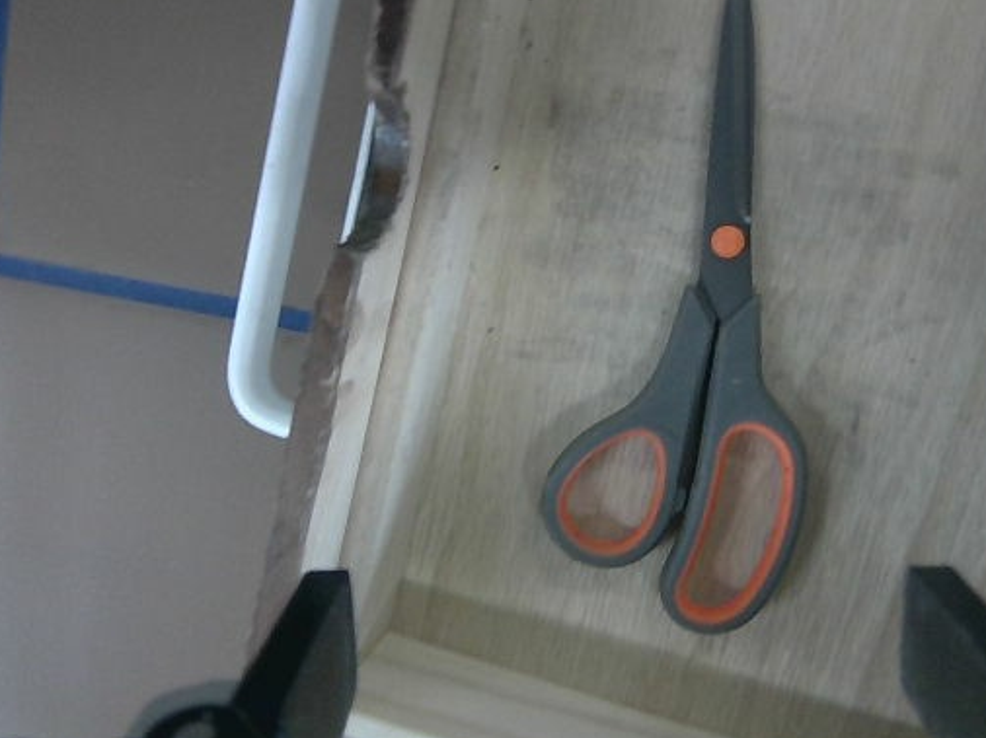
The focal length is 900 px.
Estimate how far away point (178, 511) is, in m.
0.413
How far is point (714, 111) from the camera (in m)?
0.260
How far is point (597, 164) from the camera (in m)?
0.270
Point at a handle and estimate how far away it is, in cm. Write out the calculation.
Pixel: (727, 559)
Edge pixels: (699, 458), (803, 482)
Size in the image = sqrt((803 - 699)^2 + (482 - 458)^2) = 107 px
Actual size: about 3.1 cm
Depth = focal length * actual size / size in the image = 900 * 3.1 / 107 = 26.1 cm
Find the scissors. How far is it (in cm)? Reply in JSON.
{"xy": [700, 454], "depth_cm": 26.3}
